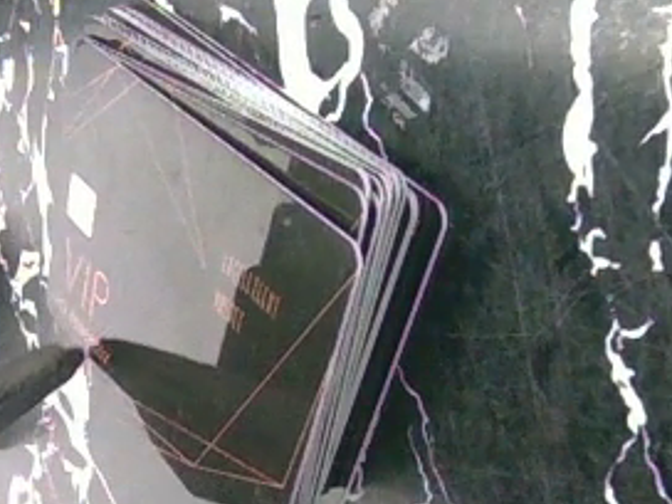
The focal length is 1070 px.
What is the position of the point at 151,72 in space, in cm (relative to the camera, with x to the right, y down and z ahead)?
(-3.2, -3.1, 18.7)

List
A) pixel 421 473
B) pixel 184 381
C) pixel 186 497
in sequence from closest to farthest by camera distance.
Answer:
1. pixel 421 473
2. pixel 184 381
3. pixel 186 497

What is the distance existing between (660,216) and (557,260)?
0.047ft

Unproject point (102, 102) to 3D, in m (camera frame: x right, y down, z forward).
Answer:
(-0.046, -0.029, 0.211)

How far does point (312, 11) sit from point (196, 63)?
24 mm

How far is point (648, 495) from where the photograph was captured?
12.4 cm

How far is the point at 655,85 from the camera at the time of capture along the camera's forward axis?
12.2 centimetres

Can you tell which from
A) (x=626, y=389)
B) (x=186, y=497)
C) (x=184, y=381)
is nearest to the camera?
(x=626, y=389)

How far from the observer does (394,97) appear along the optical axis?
0.15m

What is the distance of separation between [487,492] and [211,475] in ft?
0.16

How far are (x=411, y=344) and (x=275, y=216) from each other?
0.087ft

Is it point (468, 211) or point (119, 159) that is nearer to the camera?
point (468, 211)

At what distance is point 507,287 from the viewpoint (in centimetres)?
13.9

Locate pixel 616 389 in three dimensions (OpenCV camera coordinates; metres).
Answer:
(0.031, 0.016, 0.127)

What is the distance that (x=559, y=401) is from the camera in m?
0.13

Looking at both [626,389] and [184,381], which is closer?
[626,389]

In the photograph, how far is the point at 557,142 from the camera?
0.434 ft

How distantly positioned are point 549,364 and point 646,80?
0.111 feet

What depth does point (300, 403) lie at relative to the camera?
0.15m

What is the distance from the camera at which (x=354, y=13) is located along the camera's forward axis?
0.519 feet

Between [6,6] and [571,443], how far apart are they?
0.18 m

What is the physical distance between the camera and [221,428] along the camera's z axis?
16.8 centimetres

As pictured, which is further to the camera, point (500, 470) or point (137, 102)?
point (137, 102)
